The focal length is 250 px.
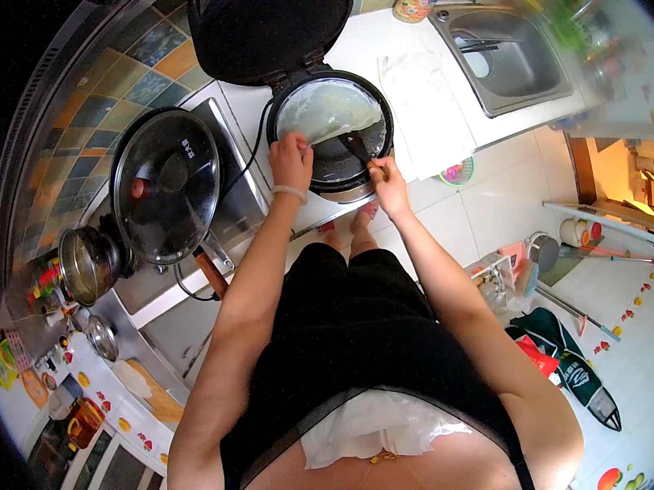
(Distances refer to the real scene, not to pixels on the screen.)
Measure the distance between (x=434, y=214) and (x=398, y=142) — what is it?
98.7 cm

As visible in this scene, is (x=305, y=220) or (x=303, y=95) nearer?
(x=303, y=95)

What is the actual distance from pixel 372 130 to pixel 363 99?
0.257 ft

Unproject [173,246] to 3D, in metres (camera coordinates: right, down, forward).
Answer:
(-0.351, 0.001, 0.498)

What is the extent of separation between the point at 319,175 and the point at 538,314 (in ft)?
4.47

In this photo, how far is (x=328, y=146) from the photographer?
544 mm

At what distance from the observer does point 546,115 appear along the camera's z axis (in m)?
0.49

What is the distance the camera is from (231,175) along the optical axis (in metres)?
0.57

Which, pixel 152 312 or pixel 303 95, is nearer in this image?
pixel 303 95

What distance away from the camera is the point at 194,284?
0.65 m

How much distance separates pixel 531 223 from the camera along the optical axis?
4.099 feet

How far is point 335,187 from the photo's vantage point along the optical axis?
555 mm

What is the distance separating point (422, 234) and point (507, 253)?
4.441 feet

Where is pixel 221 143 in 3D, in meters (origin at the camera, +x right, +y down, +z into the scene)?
(-0.261, -0.248, 0.544)

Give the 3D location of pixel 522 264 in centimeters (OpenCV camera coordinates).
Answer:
(128.5, 11.9, 128.6)

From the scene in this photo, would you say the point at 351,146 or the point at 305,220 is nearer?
the point at 351,146

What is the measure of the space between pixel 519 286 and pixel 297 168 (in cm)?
152.0

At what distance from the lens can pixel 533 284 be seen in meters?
1.15

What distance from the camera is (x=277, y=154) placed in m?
0.43

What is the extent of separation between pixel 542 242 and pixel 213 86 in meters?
1.92

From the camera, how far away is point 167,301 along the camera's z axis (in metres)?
0.64
